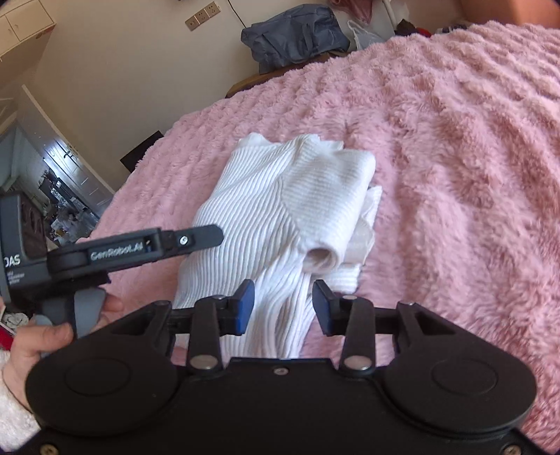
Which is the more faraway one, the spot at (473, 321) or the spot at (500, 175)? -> That would be the spot at (500, 175).
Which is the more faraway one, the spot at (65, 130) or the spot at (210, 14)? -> That would be the spot at (65, 130).
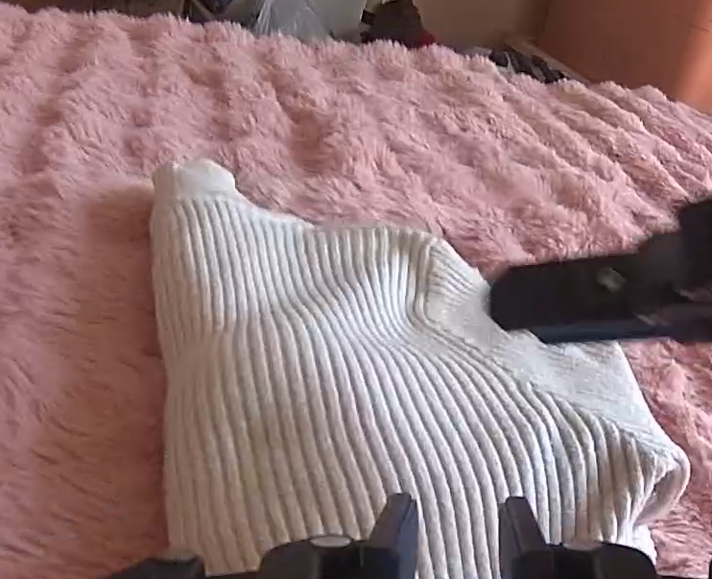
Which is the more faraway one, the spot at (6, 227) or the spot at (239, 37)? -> That would be the spot at (239, 37).
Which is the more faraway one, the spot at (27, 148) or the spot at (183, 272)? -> That would be the spot at (27, 148).
